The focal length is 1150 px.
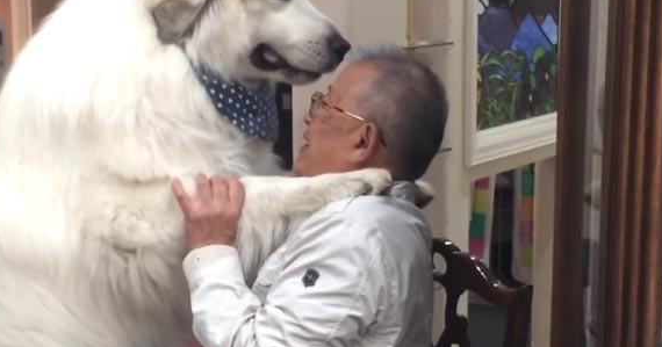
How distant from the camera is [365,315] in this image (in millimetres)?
1414

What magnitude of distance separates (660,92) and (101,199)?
0.83 m

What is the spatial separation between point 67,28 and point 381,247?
2.13 ft

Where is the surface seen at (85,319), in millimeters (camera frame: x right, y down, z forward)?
(-387, 231, 1792)

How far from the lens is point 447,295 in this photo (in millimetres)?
1757

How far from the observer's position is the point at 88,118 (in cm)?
170

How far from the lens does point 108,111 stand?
169 cm

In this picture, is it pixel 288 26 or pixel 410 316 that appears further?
pixel 288 26

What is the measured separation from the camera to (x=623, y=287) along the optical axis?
1361mm

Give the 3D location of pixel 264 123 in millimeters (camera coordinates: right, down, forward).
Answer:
(-107, -80, 1846)

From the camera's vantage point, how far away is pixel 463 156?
292 centimetres

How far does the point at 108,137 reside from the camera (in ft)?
5.59

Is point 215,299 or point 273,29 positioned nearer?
point 215,299

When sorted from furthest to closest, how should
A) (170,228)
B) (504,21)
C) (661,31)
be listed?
(504,21) > (170,228) > (661,31)

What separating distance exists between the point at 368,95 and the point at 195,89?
0.29 meters

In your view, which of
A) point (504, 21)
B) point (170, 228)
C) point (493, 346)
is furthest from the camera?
point (493, 346)

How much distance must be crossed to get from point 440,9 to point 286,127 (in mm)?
834

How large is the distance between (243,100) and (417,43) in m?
1.00

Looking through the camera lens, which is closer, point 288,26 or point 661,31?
point 661,31

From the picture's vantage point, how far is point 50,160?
1.75m

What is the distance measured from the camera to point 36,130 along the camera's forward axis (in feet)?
5.71

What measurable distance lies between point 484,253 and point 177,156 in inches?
115

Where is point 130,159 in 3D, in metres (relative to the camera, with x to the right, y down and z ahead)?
(-0.30, -0.02, 1.70)
